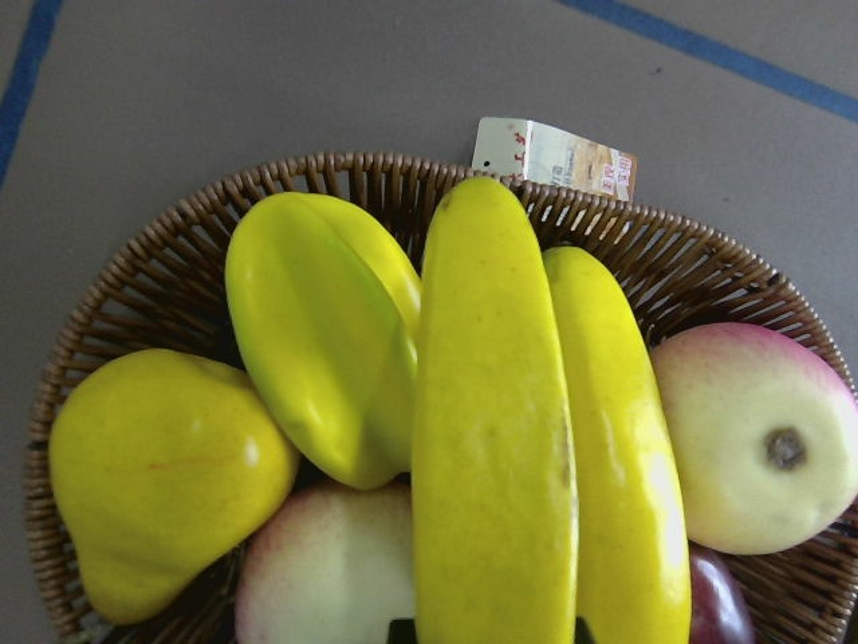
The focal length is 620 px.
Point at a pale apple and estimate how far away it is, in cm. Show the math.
Position in the image: (760, 415)
Endpoints: (742, 324), (788, 547)
Size in pixels = sqrt((788 - 742)^2 + (547 - 324)^2) = 228 px
Physical size ≈ 7.5 cm
Depth = focal length * physical size / size in pixels = 620 * 7.5 / 228 = 20.4 cm
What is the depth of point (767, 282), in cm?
23.8
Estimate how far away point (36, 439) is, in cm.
20.6
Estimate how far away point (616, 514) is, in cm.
17.5
